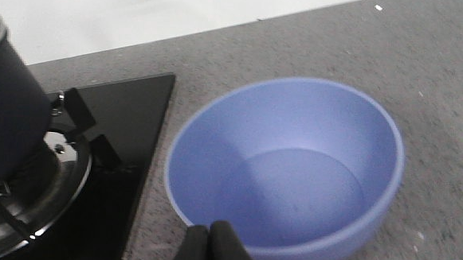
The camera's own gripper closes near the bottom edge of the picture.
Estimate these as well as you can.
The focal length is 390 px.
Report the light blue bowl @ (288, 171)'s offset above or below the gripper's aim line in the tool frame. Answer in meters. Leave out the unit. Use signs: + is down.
0.057

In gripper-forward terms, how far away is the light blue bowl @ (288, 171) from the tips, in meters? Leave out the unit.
0.186

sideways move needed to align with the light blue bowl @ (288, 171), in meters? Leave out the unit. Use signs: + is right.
0.064

